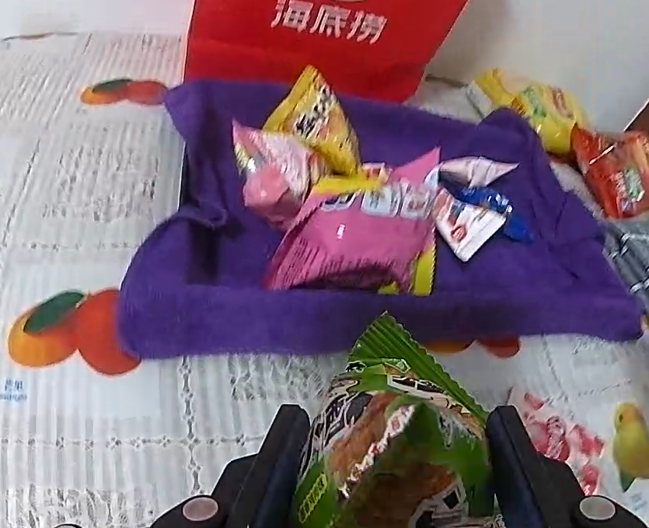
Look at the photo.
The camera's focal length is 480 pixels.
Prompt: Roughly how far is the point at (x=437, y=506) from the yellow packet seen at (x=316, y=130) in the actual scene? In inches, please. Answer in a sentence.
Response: A straight line from the point at (x=437, y=506) to the yellow packet seen at (x=316, y=130) would be 11.7 inches long.

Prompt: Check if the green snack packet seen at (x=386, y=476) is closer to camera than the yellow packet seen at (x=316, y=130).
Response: yes

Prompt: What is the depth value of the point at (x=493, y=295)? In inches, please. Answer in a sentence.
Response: The point at (x=493, y=295) has a depth from the camera of 11.2 inches.

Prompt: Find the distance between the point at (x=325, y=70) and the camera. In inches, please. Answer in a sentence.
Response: Looking through the camera, the point at (x=325, y=70) is about 16.2 inches away.

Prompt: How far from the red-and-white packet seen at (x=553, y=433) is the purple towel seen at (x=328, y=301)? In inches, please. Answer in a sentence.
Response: The actual distance between the purple towel seen at (x=328, y=301) and the red-and-white packet seen at (x=553, y=433) is close to 6.4 inches.

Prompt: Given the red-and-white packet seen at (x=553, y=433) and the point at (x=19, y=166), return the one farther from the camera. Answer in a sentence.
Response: Checking the red-and-white packet seen at (x=553, y=433) against the point at (x=19, y=166), the farther from the camera turns out to be the point at (x=19, y=166).

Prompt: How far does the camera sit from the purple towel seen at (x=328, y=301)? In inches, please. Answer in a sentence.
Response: The camera sees the purple towel seen at (x=328, y=301) at a depth of 9.8 inches.

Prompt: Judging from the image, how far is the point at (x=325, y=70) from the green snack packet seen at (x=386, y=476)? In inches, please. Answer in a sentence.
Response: The distance from the point at (x=325, y=70) to the green snack packet seen at (x=386, y=476) is 15.5 inches.

